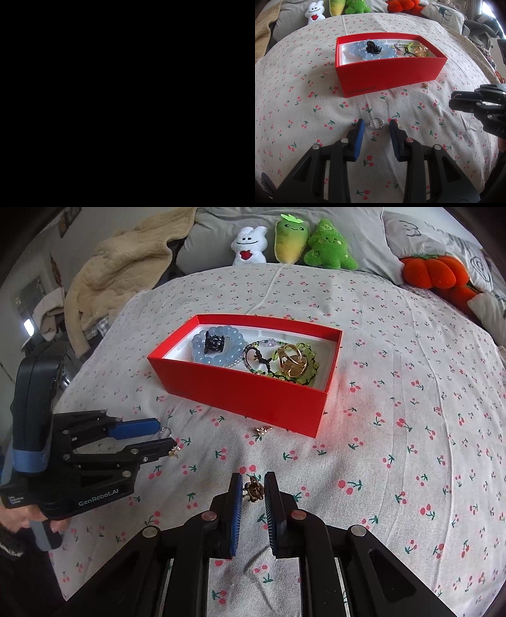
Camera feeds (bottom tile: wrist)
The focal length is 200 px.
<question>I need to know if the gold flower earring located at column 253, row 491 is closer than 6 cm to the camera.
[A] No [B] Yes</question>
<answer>A</answer>
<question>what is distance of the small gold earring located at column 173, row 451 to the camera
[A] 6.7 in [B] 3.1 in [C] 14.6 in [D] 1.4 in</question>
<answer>A</answer>
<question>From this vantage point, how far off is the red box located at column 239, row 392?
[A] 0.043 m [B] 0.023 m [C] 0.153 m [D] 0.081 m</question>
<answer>C</answer>
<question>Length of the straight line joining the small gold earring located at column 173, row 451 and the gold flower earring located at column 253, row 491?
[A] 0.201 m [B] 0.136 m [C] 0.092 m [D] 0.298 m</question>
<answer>C</answer>
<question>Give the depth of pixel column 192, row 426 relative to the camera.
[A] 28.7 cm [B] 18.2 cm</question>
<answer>B</answer>
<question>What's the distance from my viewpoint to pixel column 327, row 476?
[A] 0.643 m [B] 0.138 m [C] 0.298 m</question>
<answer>B</answer>
